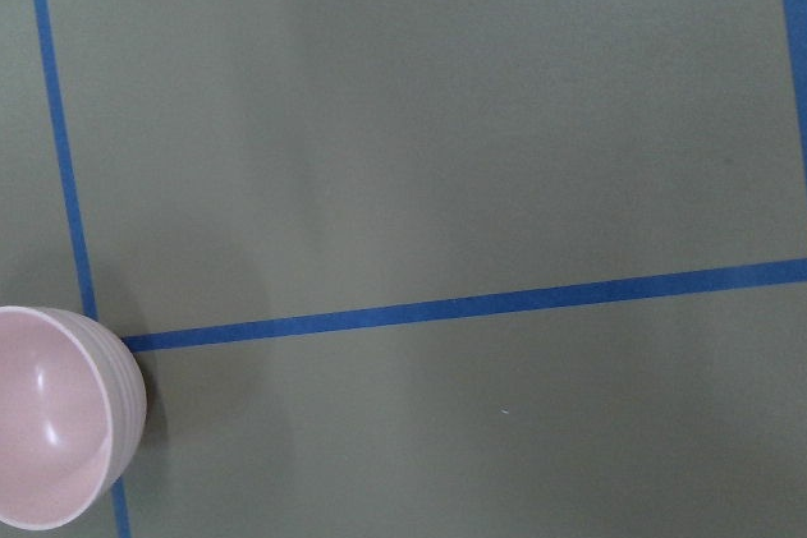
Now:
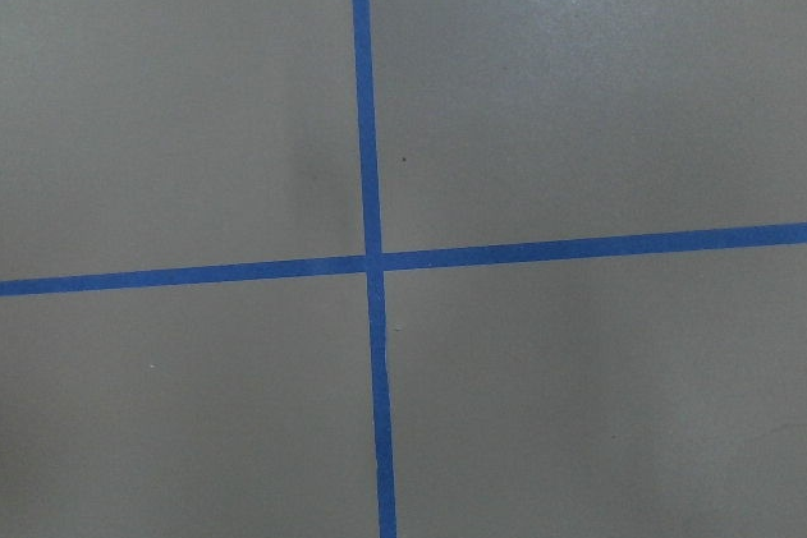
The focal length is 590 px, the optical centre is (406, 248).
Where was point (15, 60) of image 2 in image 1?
[275, 44]
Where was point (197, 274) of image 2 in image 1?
[559, 295]
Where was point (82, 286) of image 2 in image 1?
[398, 319]
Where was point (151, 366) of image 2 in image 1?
[503, 411]
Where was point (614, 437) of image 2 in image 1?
out of view
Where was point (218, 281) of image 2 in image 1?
[590, 303]
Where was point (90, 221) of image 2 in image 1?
[400, 238]
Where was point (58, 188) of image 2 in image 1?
[351, 199]
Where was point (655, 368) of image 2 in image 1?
out of view
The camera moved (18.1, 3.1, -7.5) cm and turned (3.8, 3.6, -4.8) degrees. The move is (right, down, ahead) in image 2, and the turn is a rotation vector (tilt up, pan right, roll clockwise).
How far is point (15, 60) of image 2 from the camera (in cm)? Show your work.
In image 1: (275, 44)
Lens distortion: small
With the camera's turn undone = (275, 44) rotated by (-3.8, -3.6, 4.8) degrees = (255, 73)
Shift in x = 255 - 15 = 240 px
Pixels from centre = 255 - 406 = -151 px
Depth = (focal length * move right - pixels from centre * move ahead) / shift = (590 * 18.1 - (-151) * (-7.5)) / 240 = (10679 - 1132.5) / 240 = 9546.5 / 240 = 39.8 cm
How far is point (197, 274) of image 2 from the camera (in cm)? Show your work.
In image 1: (559, 295)
Lens distortion: small
With the camera's turn undone = (559, 295) rotated by (-3.8, -3.6, 4.8) degrees = (515, 345)
Shift in x = 515 - 197 = 318 px
Pixels from centre = 515 - 406 = 109 px
Depth = (focal length * move right - pixels from centre * move ahead) / shift = (590 * 18.1 - 109 * (-7.5)) / 318 = (10679 - (-817.5)) / 318 = 11496.5 / 318 = 36.2 cm
